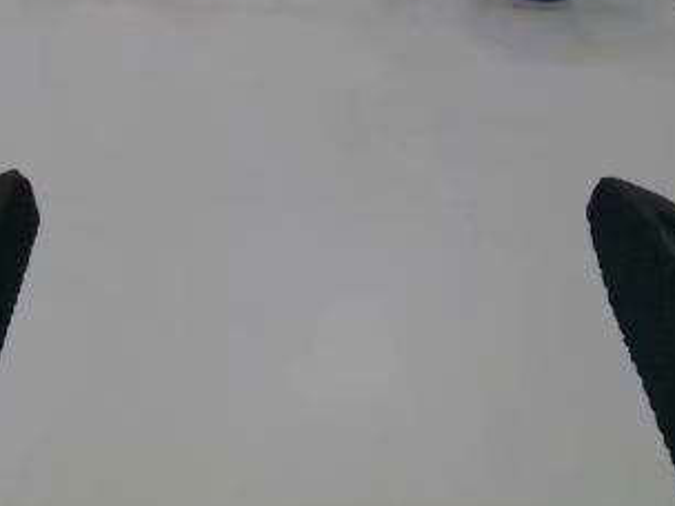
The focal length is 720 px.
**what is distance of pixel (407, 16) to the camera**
0.472 meters

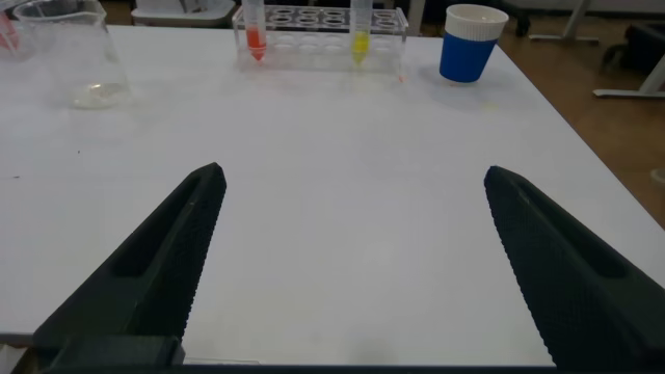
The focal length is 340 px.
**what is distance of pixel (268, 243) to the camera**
0.280 meters

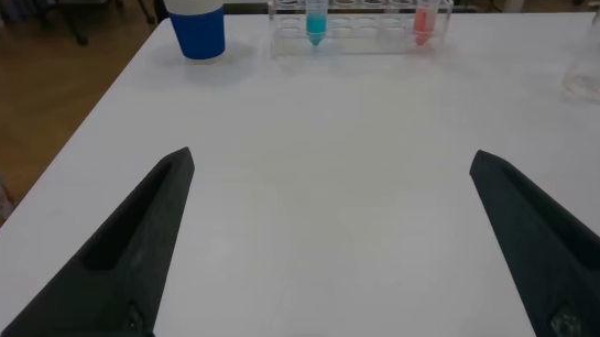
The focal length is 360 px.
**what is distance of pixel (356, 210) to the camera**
0.294 meters

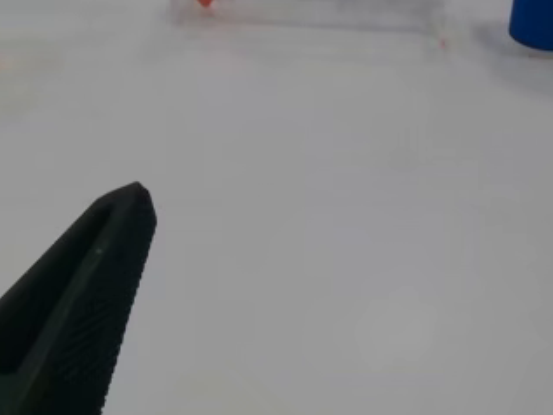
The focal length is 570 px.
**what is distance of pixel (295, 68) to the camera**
0.461 meters

